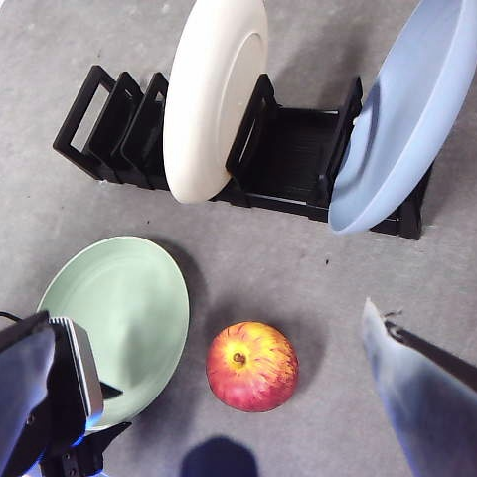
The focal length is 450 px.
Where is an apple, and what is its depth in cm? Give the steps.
Position in the image: (251, 365)
Edge pixels: (206, 366), (298, 366)
Size in the image = 298 − 206 = 92 px
Actual size ≈ 7.4 cm
Distance = focal length × actual size / size in the image = 450 × 7.4 / 92 = 36.2 cm
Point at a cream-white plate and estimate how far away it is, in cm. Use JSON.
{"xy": [215, 94], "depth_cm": 33.7}
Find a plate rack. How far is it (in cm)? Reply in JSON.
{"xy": [284, 160], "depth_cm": 47.3}
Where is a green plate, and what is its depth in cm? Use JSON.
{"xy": [117, 313], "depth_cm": 49.4}
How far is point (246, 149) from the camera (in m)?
0.446
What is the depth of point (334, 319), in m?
0.395
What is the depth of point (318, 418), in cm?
37.1
